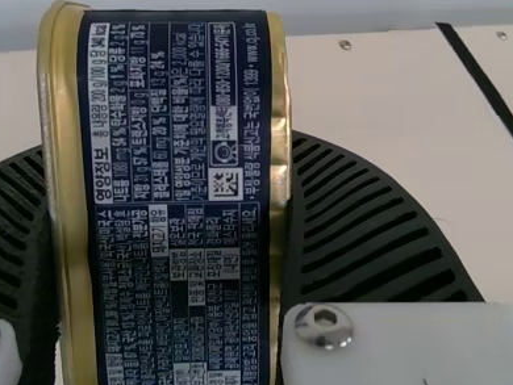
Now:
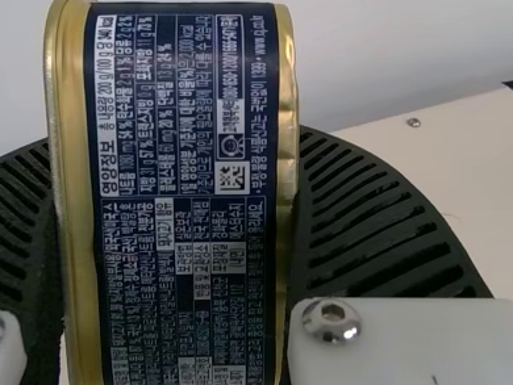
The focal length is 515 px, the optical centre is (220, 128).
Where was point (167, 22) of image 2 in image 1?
moved
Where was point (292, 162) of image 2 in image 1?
moved
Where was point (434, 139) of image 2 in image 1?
[359, 61]
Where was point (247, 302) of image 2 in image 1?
moved
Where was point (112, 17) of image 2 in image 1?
moved
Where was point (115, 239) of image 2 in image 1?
moved
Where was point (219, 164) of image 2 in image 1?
moved
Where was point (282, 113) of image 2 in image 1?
moved
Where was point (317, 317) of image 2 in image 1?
on the gripper
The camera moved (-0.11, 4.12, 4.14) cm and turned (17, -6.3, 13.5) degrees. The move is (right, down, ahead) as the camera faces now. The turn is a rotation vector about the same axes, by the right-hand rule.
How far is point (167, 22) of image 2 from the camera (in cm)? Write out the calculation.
Match in image 1: it moved, so can't triangulate
Depth by eye: about 9.8 cm
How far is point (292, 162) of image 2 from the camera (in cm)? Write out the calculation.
Match in image 1: it moved, so can't triangulate
Depth by eye: about 10.1 cm
